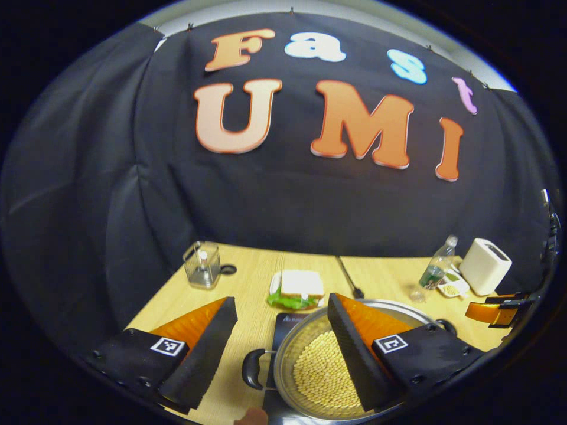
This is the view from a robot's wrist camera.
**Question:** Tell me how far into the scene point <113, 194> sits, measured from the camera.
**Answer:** 481 millimeters

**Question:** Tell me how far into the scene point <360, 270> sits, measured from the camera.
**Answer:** 539 millimeters

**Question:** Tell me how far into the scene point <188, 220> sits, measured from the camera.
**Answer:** 765 millimeters

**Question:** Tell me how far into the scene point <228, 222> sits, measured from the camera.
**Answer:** 725 millimeters

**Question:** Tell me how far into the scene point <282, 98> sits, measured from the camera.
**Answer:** 526 millimeters

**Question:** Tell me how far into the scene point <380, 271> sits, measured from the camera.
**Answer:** 527 millimeters

